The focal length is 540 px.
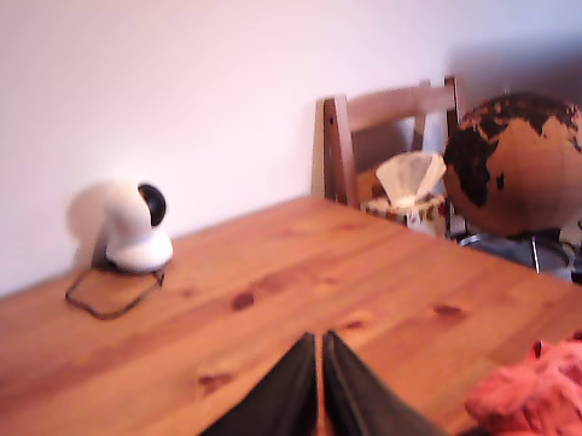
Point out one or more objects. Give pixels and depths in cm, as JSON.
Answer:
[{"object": "globe", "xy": [522, 163], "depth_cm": 88.6}, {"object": "underwear", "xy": [581, 400], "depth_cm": 40.8}, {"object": "tissue box", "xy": [409, 193], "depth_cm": 104.3}]

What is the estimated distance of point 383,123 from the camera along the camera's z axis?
111.8 cm

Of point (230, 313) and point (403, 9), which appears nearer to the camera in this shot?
point (230, 313)

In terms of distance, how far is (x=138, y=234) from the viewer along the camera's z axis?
0.729m

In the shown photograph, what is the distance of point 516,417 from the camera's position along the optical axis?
0.398 meters

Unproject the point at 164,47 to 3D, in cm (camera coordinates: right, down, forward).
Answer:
(-17.1, -23.2, 75.8)

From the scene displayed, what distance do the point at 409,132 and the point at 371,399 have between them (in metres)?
1.147

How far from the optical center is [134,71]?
73.9cm

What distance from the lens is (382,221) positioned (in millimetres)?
893

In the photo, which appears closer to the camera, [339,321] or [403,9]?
[339,321]

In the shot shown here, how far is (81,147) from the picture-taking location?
0.722m

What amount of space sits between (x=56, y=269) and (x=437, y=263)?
0.516 metres

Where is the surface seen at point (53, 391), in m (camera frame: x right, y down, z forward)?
(-0.223, 0.164, 0.517)

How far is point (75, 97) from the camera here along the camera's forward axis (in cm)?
69.9

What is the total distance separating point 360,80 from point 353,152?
13.7 centimetres

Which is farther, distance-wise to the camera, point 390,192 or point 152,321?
point 390,192

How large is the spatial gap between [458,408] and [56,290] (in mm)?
513

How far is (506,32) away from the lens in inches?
51.57
